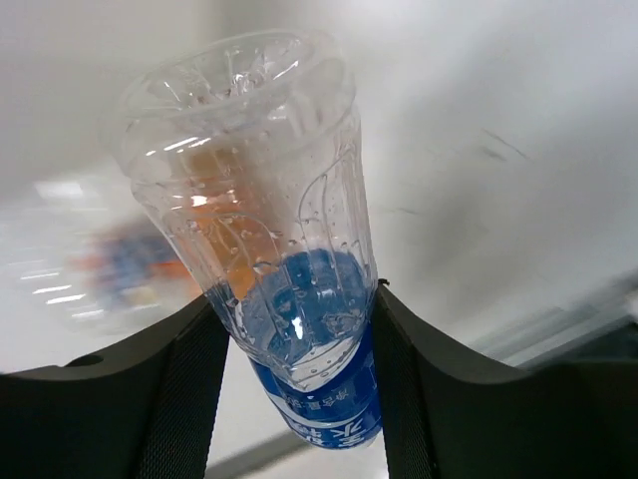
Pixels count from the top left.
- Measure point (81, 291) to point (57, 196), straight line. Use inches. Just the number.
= 5.1
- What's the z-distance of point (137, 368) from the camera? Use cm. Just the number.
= 7.1
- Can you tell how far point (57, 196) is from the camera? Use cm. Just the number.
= 40.1
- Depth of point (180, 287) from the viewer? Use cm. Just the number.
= 37.9
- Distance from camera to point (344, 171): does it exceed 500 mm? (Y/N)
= N
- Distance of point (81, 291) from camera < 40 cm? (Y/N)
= N
